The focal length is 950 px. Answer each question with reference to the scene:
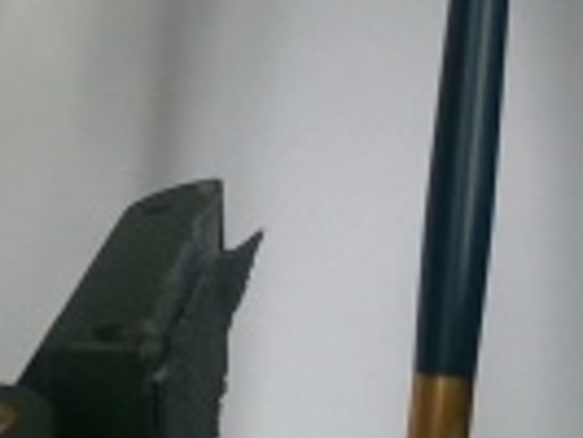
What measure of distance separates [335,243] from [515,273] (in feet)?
0.156

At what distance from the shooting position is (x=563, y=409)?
22.9 centimetres

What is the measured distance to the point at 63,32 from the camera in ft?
0.897

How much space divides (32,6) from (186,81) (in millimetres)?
51

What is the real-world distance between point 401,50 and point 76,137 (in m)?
0.096

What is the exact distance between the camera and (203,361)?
9.1cm

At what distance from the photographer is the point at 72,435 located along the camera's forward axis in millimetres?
75

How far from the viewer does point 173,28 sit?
27.7 centimetres

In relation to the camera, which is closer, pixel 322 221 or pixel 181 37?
pixel 322 221

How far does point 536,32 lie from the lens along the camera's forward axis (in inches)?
11.26

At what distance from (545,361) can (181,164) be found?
107 millimetres

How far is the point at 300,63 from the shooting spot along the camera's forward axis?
0.274 metres

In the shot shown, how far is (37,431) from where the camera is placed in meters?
0.068

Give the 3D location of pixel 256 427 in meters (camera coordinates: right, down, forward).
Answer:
(-0.008, 0.048, 0.223)

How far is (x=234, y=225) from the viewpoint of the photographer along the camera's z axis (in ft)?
0.812

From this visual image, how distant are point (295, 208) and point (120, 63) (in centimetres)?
6.7

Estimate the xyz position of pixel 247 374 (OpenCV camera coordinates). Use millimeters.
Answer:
(-10, 37, 229)

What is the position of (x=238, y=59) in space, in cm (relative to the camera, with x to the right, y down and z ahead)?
(-1.5, -4.6, 27.3)

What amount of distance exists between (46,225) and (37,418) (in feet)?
0.591
